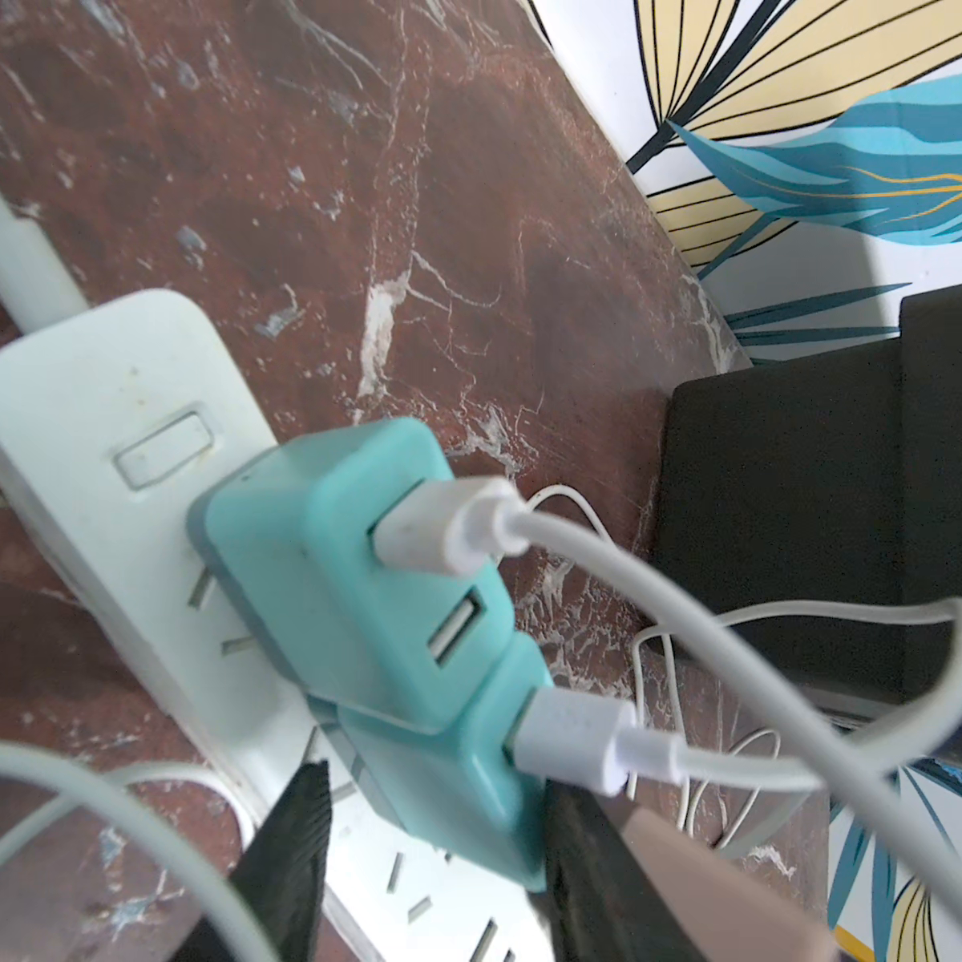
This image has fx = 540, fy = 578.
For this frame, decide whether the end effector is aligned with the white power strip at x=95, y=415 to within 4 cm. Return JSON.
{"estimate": false}

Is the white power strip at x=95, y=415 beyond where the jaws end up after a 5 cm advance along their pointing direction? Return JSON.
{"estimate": false}

